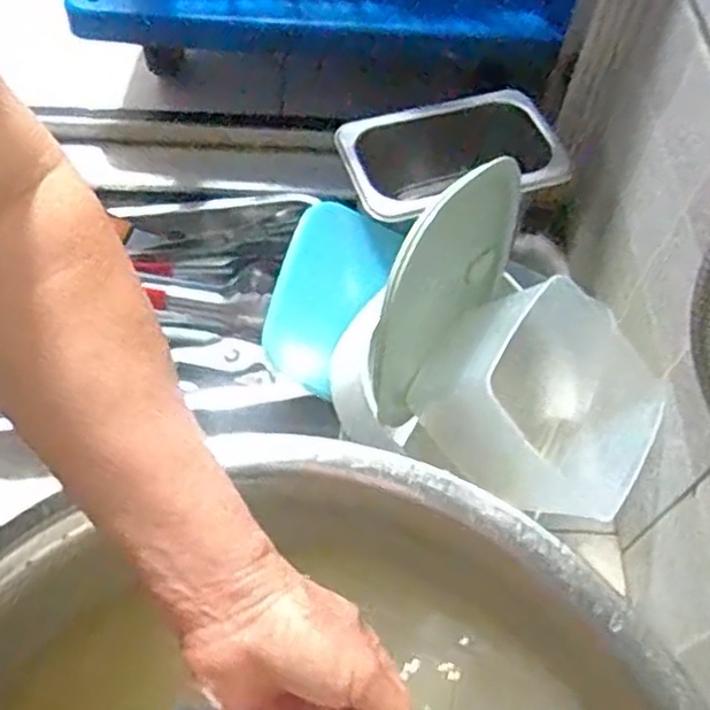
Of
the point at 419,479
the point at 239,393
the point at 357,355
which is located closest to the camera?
the point at 419,479

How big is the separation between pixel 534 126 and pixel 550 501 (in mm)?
307

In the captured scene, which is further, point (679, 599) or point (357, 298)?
point (357, 298)

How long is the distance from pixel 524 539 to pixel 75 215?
0.294 meters

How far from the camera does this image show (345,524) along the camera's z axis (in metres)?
0.474

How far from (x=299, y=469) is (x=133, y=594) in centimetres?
13.3

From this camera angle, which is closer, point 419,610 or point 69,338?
point 69,338

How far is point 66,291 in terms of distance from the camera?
1.018 ft

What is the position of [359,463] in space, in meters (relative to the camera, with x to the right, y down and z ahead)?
(0.002, 0.063, 0.459)

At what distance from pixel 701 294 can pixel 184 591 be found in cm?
24.2

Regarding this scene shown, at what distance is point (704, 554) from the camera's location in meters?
0.451

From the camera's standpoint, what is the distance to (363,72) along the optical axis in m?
0.682

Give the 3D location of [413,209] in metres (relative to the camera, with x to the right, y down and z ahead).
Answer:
(0.043, -0.108, 0.559)

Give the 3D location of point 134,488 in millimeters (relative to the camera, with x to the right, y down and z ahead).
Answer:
(-96, 57, 332)

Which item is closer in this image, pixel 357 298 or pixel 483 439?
pixel 483 439

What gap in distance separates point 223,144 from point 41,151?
456 millimetres

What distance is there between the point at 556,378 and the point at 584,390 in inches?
0.89

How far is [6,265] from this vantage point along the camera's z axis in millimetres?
298

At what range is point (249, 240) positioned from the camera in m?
0.674

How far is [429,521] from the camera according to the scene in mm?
454

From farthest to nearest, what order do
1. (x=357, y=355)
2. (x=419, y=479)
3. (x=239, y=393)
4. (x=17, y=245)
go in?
1. (x=239, y=393)
2. (x=357, y=355)
3. (x=419, y=479)
4. (x=17, y=245)

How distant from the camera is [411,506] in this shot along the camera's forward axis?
0.455 meters

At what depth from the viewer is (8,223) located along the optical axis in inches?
11.55
